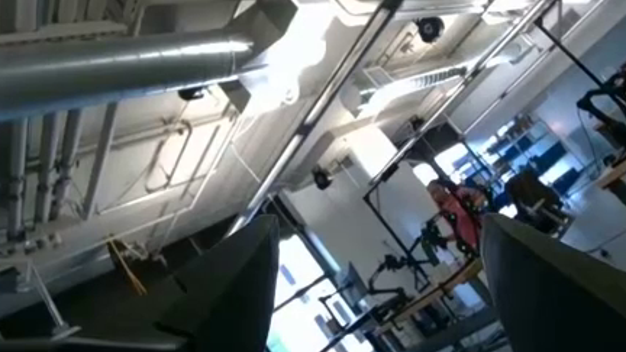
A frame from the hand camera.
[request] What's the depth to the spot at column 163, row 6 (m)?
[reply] 2.323 m.
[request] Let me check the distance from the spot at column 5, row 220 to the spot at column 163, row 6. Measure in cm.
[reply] 178.1 cm.
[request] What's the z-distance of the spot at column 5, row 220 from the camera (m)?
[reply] 3.064 m.
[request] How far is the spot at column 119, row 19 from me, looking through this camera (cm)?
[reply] 218.3 cm.
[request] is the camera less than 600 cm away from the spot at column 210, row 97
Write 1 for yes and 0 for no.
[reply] 1
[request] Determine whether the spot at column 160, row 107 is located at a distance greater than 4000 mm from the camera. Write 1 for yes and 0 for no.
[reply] 0
